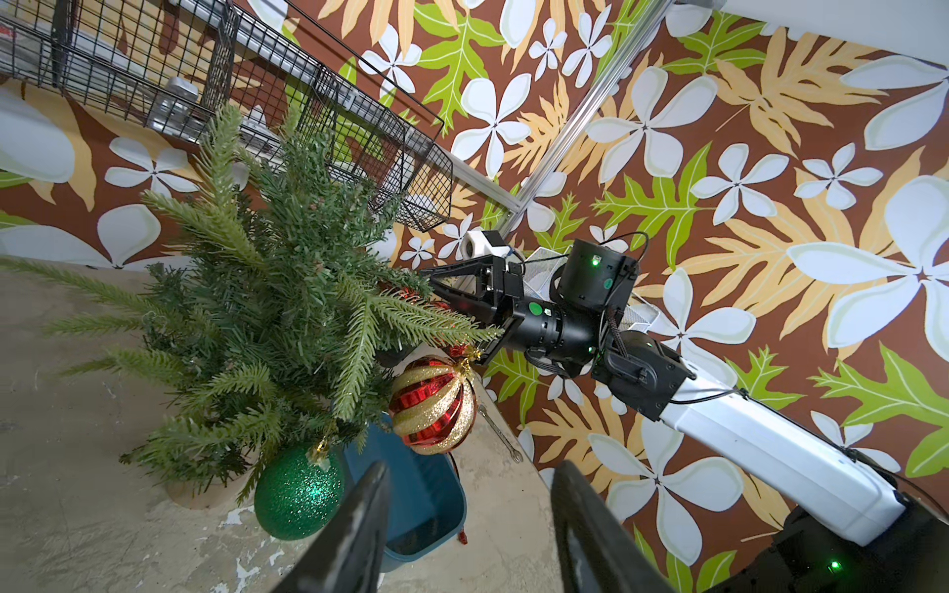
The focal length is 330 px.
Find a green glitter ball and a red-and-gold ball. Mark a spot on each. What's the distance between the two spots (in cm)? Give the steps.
Green glitter ball: at (297, 492), depth ≈ 21.6 cm
Red-and-gold ball: at (433, 406), depth ≈ 24.1 cm
Offset across the image ≈ 9.7 cm
Depth offset = 24.1 - 21.6 = 2.5 cm
Distance = √(offset across the image² + depth offset²) = √(9.7² + 2.5²) = 10.0 cm
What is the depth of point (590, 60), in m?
0.769
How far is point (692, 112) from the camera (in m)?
0.701
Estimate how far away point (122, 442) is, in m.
0.360
